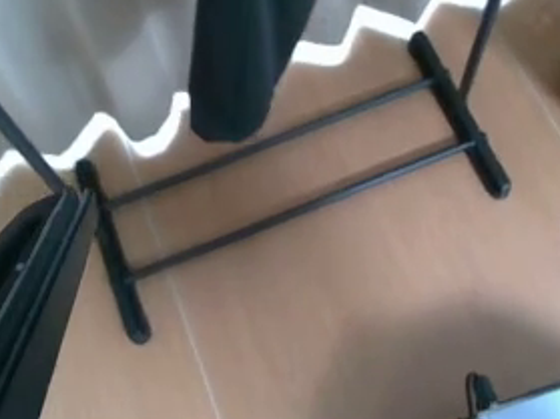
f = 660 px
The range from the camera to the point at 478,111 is 1.40m.
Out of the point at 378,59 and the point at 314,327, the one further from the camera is the point at 378,59.
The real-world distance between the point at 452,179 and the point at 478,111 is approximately 0.17m.
